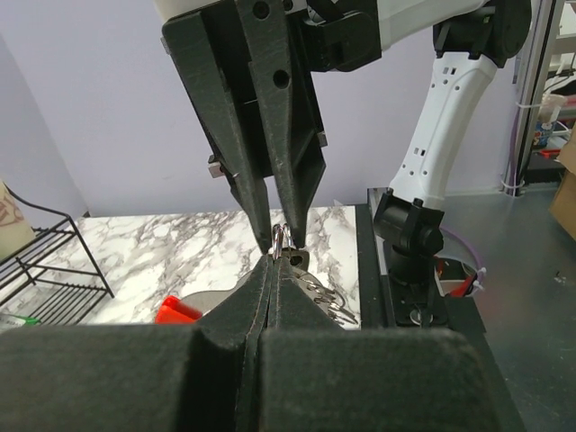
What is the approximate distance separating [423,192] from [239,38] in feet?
1.111

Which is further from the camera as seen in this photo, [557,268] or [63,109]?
[63,109]

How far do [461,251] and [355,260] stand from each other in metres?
0.181

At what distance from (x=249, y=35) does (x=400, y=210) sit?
0.357 meters

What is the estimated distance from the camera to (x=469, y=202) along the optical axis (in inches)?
28.74

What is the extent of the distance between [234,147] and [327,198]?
68.4 cm

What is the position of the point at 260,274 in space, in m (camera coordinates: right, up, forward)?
(-0.010, -0.018, 0.120)

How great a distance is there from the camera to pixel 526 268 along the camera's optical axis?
0.548 m

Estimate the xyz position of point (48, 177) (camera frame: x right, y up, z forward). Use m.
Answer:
(-0.576, 0.101, 0.829)

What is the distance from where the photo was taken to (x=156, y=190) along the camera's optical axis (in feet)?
2.911

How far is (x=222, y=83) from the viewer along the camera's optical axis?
0.174m

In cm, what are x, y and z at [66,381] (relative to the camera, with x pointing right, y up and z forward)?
(-2.0, -1.4, 3.1)

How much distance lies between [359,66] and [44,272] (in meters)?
0.730

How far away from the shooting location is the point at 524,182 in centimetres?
73.7

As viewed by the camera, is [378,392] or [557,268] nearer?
[378,392]

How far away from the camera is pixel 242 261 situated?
26.00 inches

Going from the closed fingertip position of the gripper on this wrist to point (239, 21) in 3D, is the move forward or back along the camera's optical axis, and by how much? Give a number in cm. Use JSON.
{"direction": "forward", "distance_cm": 2.7}

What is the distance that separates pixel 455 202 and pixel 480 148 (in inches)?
4.75

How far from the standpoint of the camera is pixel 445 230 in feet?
2.130

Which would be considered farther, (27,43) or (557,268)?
(27,43)

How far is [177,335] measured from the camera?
3.5 centimetres

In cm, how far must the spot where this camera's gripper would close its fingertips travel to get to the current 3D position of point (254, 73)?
9.2

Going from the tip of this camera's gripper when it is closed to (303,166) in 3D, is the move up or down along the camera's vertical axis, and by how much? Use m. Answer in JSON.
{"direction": "up", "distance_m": 0.050}

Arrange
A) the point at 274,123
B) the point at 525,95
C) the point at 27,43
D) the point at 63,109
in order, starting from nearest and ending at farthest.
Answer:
the point at 274,123
the point at 525,95
the point at 27,43
the point at 63,109

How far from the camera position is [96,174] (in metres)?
0.888

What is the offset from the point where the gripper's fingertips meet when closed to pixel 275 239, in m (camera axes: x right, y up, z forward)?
(0.000, 0.010, 0.011)

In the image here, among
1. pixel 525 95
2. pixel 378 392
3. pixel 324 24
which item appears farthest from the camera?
pixel 525 95
